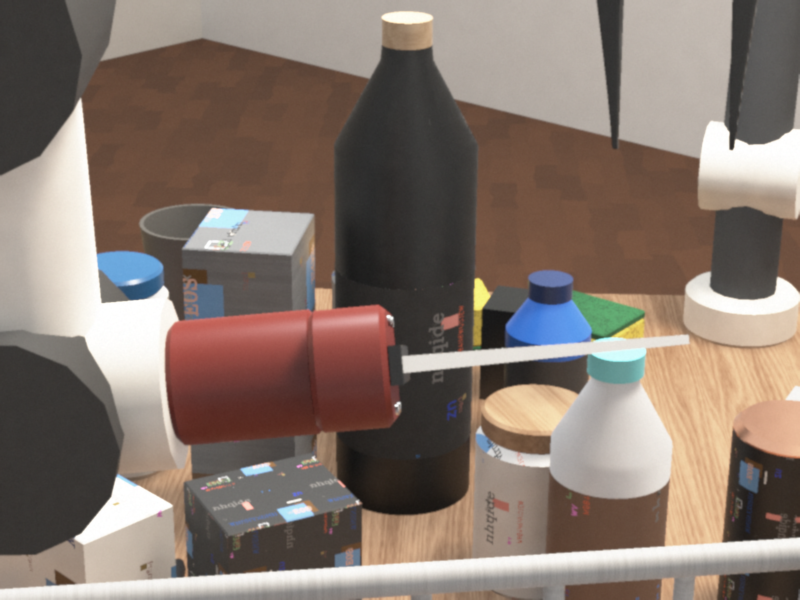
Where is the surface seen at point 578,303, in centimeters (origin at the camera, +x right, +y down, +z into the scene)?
(13.9, 0.3, 131.3)

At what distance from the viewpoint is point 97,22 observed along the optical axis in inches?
27.13

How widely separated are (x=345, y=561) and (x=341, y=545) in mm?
11

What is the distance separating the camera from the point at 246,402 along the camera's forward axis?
0.738 m

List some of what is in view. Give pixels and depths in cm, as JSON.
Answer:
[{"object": "bottle", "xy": [410, 267], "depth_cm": 101.2}]

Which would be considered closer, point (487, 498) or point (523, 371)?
point (487, 498)

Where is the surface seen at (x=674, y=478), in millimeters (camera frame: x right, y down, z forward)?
(183, 119, 1125)

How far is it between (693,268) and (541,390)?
2407 millimetres

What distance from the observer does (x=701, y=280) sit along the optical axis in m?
1.364

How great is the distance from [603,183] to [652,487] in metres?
2.984

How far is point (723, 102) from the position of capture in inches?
154.56

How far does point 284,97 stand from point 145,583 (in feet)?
12.933

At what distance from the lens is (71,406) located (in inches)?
27.89

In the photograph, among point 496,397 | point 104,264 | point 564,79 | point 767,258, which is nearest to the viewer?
point 496,397

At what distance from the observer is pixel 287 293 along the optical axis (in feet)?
3.192

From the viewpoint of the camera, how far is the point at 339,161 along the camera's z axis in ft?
3.327

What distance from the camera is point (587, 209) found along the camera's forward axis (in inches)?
144.27

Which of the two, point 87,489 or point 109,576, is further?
point 109,576
